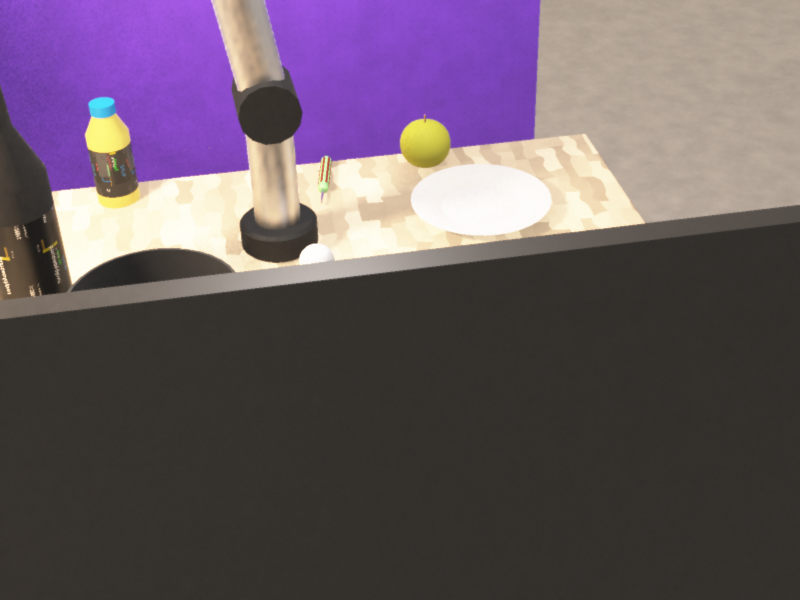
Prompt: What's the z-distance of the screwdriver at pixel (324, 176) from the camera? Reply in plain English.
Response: The depth is 4.9 feet.

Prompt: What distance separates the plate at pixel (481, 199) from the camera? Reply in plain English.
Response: That's 4.7 feet.

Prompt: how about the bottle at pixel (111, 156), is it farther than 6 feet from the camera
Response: nope

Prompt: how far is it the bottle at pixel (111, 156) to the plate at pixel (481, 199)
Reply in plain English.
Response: roughly 1.5 feet

